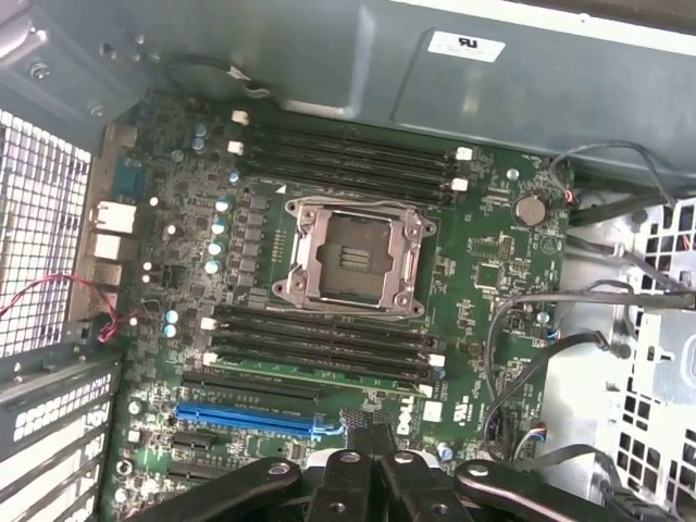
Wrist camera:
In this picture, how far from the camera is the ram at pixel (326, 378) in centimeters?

26.6 centimeters

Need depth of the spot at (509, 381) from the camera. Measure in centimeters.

29.2 centimeters

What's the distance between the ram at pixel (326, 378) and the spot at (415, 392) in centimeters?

5.7 centimeters

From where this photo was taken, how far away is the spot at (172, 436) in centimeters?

27.9 centimeters

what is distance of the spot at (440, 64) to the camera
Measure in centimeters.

20.4 centimeters

